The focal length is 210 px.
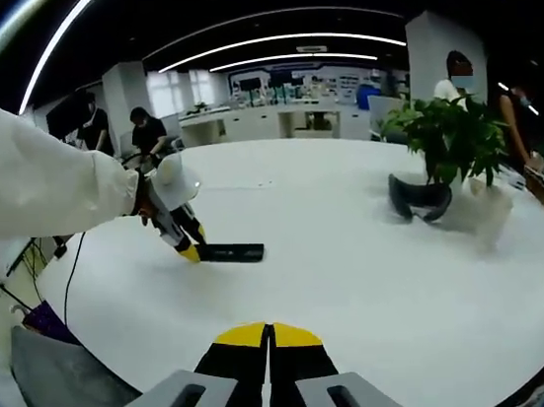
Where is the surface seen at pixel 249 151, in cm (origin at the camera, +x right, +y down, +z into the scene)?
(-10.5, -24.7, 95.5)

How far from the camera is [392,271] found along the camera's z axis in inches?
11.93

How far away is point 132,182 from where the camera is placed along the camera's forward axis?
0.871 feet

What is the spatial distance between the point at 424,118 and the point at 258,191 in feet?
1.66

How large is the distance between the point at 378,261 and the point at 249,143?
0.92m

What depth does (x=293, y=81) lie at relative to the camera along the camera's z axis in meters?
4.44

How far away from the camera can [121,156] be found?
231.0 cm

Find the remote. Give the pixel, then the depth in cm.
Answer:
(230,253), 37.3 cm

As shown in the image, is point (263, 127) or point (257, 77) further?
point (257, 77)

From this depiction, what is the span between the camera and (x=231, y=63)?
4392 mm

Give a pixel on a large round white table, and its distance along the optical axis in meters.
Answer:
[363, 265], 0.325 meters

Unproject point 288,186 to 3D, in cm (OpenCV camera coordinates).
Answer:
(4.8, -4.9, 60.0)

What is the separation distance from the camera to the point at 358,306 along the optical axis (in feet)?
0.85

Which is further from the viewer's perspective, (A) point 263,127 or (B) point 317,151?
(A) point 263,127

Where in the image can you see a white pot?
(491,210)

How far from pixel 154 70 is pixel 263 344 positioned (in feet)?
16.70

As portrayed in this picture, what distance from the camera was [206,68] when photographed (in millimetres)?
4409

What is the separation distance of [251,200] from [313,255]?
0.25 metres

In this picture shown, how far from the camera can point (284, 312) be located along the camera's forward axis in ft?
0.88

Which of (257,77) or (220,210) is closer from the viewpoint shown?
(220,210)
